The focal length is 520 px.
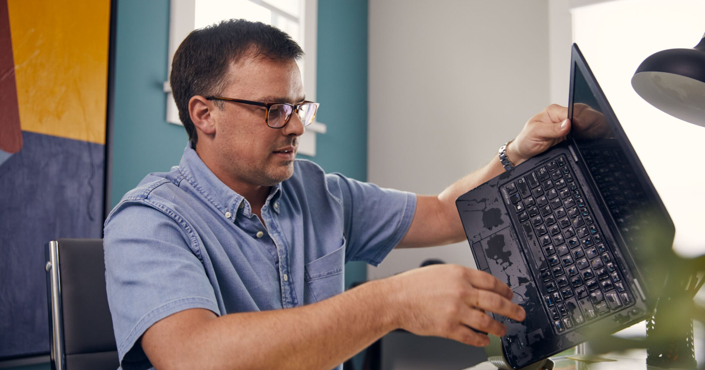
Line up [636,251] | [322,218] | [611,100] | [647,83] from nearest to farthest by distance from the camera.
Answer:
1. [636,251]
2. [647,83]
3. [322,218]
4. [611,100]

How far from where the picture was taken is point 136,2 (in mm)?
1854

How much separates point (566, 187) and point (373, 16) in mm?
2642

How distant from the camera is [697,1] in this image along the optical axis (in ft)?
7.00

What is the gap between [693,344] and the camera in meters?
0.77

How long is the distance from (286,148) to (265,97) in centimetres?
12

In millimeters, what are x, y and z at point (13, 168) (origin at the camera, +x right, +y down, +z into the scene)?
(-936, -45, 1430)

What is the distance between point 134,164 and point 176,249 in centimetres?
113

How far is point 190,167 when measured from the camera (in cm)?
109

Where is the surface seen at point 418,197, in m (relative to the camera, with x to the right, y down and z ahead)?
(0.17, 0.03, 1.34)

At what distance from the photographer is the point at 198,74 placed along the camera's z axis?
1146mm

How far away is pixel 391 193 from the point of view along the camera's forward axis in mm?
1322

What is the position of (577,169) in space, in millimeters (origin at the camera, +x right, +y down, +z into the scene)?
(340, -24, 782)

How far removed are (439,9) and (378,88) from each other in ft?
1.86

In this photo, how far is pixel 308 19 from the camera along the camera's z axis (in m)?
2.65

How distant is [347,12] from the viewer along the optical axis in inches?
119

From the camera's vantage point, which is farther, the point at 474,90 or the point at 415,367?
the point at 474,90

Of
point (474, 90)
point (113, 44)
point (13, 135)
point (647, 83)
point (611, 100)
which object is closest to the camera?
point (647, 83)

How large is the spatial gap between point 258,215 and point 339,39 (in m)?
2.01

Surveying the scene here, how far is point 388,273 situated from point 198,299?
2251 mm

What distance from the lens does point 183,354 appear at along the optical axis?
673mm

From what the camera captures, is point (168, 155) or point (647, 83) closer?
point (647, 83)

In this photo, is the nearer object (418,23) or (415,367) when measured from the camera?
(415,367)
